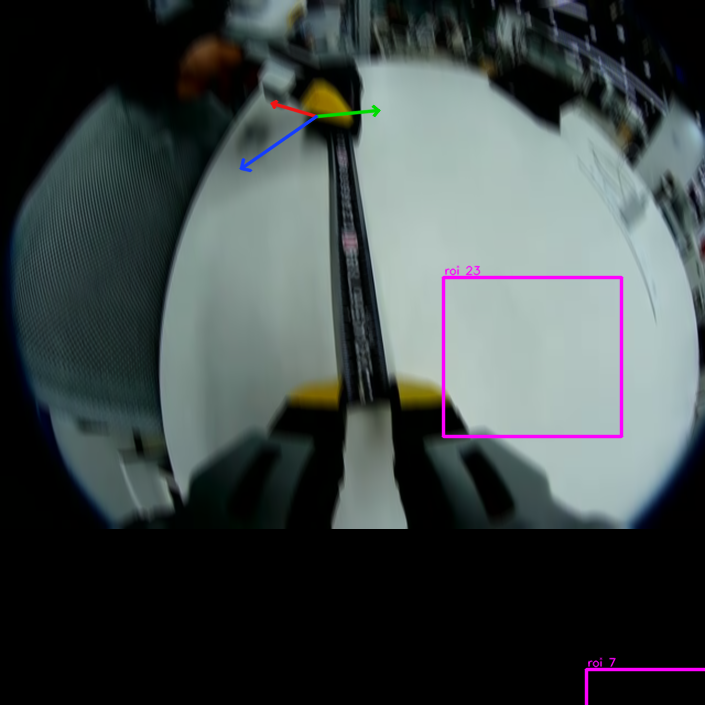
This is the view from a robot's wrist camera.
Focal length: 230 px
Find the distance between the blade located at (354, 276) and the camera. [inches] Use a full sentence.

The blade located at (354, 276) appears at a camera distance of 5.6 in.

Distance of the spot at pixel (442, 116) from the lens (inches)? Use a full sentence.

The spot at pixel (442, 116) is at a depth of 10.3 in.

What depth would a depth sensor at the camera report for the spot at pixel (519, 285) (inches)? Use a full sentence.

The camera is separated from the spot at pixel (519, 285) by 5.9 in.

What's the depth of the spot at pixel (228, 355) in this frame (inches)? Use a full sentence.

The photo places the spot at pixel (228, 355) at a depth of 5.2 in.

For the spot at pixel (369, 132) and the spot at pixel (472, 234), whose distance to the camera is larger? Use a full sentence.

Of the spot at pixel (369, 132) and the spot at pixel (472, 234), the more remote from the camera is the spot at pixel (369, 132).

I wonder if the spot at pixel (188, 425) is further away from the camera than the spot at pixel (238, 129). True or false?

false

